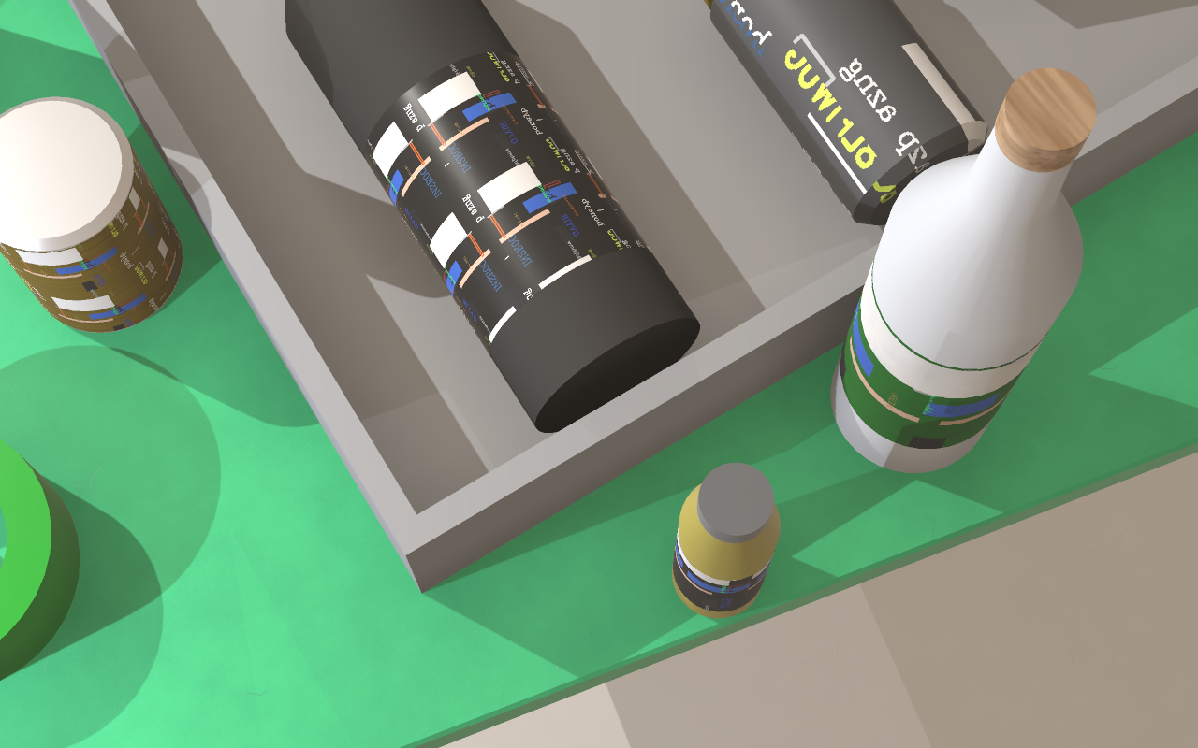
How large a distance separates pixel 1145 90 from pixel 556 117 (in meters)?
0.271

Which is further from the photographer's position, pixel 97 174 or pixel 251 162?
pixel 251 162

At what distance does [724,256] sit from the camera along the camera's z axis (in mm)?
924

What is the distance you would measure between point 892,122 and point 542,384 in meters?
0.202

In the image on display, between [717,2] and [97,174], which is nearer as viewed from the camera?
[97,174]

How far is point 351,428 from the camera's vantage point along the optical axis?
82.1 cm

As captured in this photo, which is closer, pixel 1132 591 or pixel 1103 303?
pixel 1103 303

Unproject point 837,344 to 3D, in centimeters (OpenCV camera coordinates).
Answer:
(11.4, -1.4, 91.0)

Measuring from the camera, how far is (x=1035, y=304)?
0.707 m

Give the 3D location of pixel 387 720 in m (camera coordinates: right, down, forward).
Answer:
(-0.095, 0.156, 0.855)

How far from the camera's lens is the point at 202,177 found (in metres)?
0.860

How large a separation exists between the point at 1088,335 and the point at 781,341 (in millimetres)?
168

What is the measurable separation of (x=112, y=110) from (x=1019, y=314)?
1.588ft

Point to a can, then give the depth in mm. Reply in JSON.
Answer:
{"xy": [83, 217], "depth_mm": 816}

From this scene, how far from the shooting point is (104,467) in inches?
35.19

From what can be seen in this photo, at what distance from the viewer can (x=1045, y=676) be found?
171.2 centimetres

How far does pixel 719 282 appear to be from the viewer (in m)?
0.920

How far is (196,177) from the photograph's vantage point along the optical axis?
86.0 centimetres
